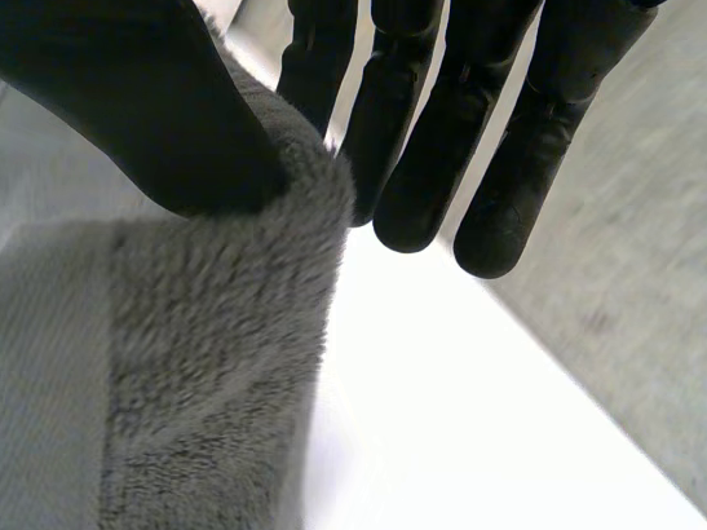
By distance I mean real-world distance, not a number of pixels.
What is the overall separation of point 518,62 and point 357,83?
24.6cm

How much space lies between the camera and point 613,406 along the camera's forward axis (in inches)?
24.18

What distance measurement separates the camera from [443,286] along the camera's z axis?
60.3 cm

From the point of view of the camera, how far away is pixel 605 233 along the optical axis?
605 millimetres

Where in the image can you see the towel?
[168,371]

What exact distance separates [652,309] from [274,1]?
74.9 cm

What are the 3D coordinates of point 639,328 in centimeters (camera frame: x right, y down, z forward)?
(32.6, 7.3, 59.3)

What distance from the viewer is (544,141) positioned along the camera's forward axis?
126 millimetres

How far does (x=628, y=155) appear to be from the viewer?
585mm

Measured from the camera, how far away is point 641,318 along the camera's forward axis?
591 mm

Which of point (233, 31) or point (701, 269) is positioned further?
point (233, 31)

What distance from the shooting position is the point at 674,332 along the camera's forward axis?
1.882 feet

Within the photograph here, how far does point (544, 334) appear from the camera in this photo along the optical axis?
65.3 centimetres

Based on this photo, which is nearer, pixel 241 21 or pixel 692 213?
pixel 692 213

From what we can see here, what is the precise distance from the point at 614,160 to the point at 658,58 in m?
0.114

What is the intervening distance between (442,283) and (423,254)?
0.167 ft

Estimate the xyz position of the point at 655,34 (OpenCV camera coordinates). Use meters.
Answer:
(0.328, -0.251, 0.562)
